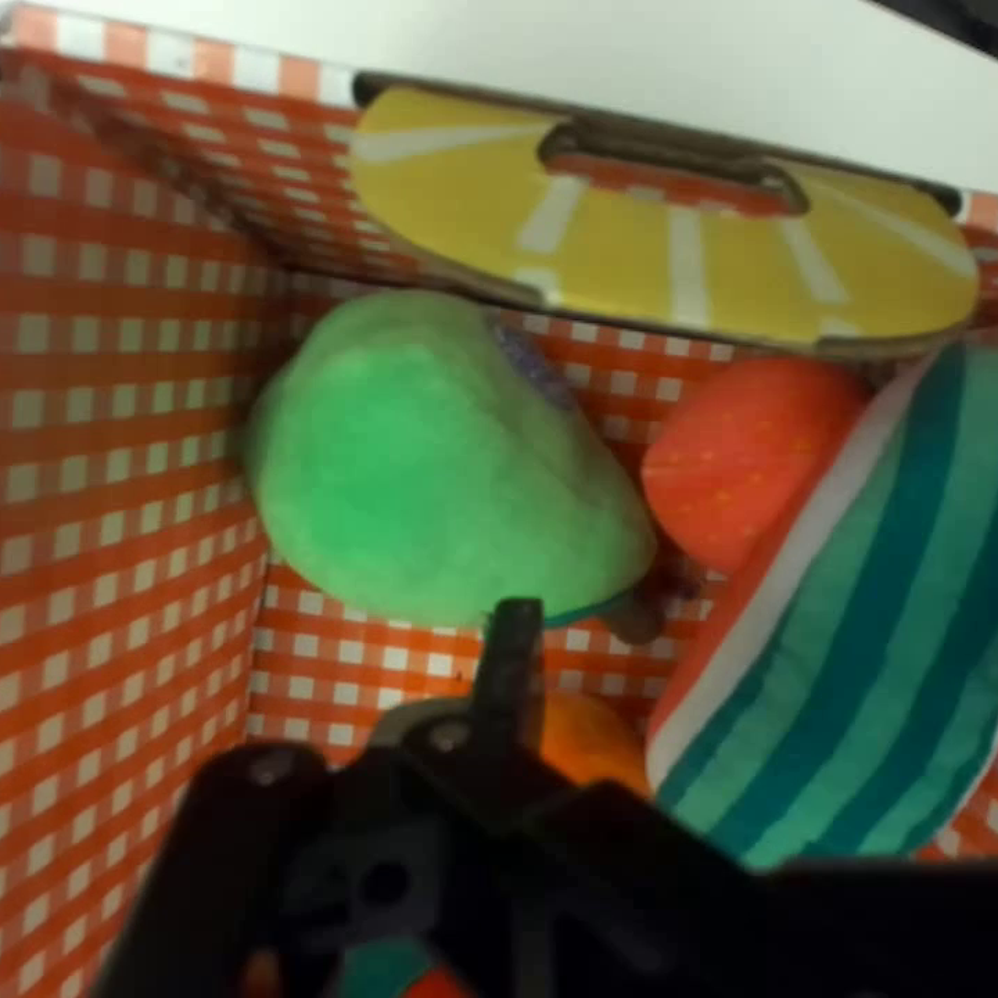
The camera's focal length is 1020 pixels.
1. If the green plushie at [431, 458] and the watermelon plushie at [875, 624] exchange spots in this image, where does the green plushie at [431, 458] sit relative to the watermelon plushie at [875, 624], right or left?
right
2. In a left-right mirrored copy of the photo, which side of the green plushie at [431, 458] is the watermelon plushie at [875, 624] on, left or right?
left
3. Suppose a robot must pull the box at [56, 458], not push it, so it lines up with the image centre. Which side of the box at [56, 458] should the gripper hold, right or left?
right
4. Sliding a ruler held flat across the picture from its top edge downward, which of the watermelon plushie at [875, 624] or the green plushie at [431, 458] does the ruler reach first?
the green plushie
